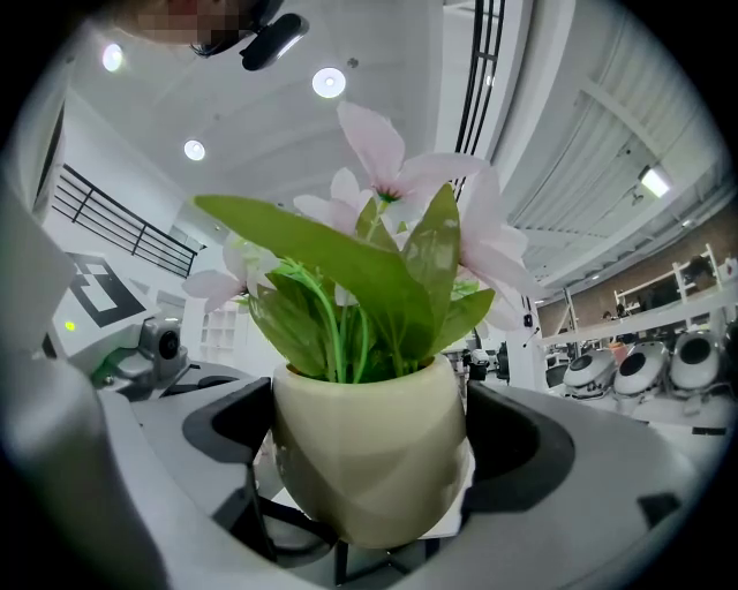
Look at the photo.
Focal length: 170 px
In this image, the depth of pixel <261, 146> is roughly 3.154 meters.
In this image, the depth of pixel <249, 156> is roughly 3.268 meters.
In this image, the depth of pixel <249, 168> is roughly 3.589 meters.
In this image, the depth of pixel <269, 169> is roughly 3.794 meters.
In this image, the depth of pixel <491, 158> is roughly 1.089 meters.
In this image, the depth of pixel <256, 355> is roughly 2.369 meters.
